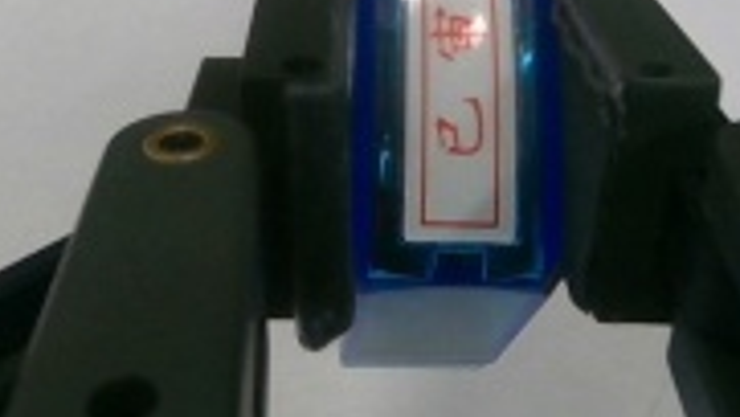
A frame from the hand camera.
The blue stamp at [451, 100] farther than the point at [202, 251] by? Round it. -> 3 centimeters
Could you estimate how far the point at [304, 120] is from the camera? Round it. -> 8 centimeters
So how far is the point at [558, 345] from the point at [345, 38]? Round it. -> 14 centimeters
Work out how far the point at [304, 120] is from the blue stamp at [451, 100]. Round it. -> 2 centimeters
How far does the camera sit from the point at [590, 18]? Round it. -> 9 centimeters
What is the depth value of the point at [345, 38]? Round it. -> 9 centimeters
